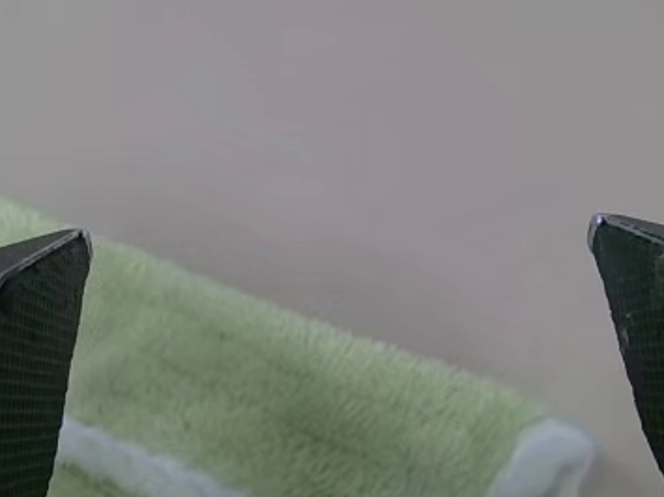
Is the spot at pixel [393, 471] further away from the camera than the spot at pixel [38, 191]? no
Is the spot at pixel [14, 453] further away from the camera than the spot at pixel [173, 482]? no
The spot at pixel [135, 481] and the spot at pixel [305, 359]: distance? 45 millimetres
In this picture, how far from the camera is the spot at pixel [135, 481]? 155 millimetres
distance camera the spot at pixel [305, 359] 171 millimetres
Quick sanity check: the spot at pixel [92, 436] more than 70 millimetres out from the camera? yes
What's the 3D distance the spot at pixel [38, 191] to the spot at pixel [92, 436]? 109 millimetres
